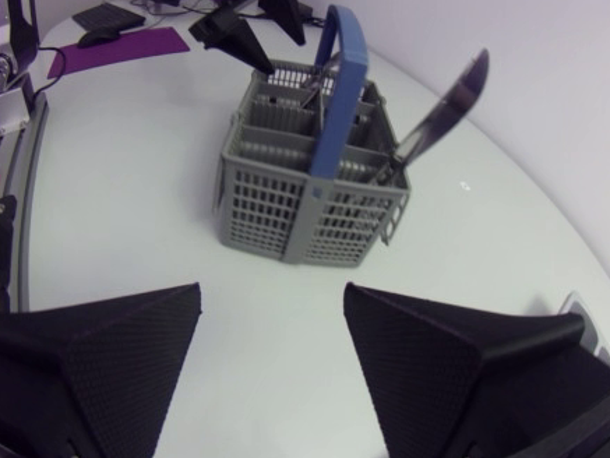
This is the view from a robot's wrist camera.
Q1. From the camera, how far is point x=341, y=393? Measure in mm.
A1. 244 millimeters or so.

Q2. How far back from the lens is point x=390, y=252? Measure in mm.
A2. About 356 millimeters from the camera.

Q3. hey which is further back, point x=105, y=55 or point x=257, y=208
A3. Probably point x=105, y=55.

Q4. Is point x=249, y=249 out past 600 millimeters from the camera? Reply YES or NO.
A4. NO.

Q5. Which sits closer to the camera, point x=465, y=37 or point x=307, y=383, in this frame?
A5. It looks like point x=307, y=383 is nearer.

Q6. How much distance lies between point x=105, y=55 and point x=249, y=249, point to point? Measure in mm.
A6. Just about 648 millimeters.

Q7. How far apart are point x=341, y=393 and point x=257, y=208 in real space, point to point? Measure in mm.
A7. Roughly 175 millimeters in a straight line.

